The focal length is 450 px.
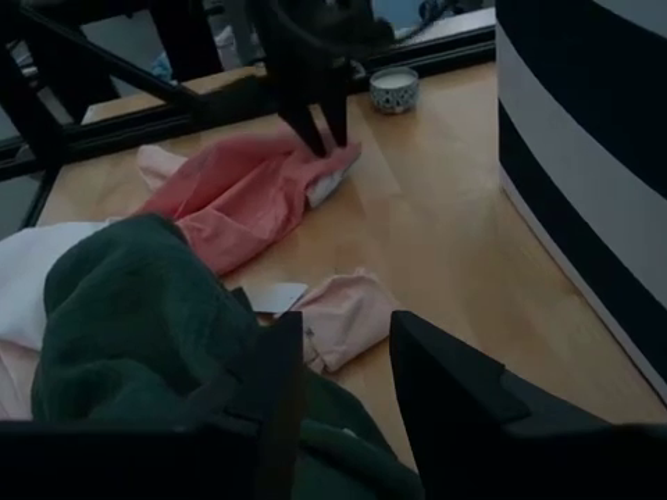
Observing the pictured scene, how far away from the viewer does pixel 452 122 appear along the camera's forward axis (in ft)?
1.79

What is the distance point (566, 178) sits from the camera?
11.31 inches

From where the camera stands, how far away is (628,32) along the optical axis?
17.9 cm

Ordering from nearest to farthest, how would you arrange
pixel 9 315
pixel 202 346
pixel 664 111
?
1. pixel 664 111
2. pixel 202 346
3. pixel 9 315

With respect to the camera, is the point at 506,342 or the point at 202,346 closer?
the point at 202,346

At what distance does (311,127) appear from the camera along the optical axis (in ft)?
1.44

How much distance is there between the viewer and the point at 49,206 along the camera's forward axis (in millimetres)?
548

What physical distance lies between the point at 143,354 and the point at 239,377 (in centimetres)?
18.9

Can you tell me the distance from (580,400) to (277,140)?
360 mm

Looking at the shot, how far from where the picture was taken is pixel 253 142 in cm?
47.9

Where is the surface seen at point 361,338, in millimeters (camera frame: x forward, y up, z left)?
(334, -65, -20)

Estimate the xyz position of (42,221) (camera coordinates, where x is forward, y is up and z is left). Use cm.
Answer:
(52.6, 3.5, 35.8)

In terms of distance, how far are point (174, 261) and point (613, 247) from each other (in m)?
0.26

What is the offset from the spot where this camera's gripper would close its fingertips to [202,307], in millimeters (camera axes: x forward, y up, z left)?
(139, -14, 77)

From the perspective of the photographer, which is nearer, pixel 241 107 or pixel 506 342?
pixel 506 342

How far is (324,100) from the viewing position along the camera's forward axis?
0.45 m

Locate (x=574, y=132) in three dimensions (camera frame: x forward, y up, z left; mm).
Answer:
(254, 64, -131)

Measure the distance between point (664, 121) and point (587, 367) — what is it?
0.19 metres

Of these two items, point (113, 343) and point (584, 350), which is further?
point (584, 350)

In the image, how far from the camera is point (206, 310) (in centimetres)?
24.8

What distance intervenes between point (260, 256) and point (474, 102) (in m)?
0.34

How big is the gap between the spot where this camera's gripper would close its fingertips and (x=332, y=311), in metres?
0.23

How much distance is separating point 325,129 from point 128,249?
0.900ft

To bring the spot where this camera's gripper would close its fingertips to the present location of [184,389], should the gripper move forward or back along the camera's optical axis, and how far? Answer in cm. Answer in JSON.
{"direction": "forward", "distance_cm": 10.3}

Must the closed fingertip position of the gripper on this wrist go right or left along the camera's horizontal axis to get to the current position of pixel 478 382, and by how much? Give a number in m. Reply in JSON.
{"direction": "right", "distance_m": 0.019}

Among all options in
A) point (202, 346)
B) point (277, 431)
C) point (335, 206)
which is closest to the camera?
point (277, 431)

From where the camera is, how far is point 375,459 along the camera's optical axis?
0.17 meters
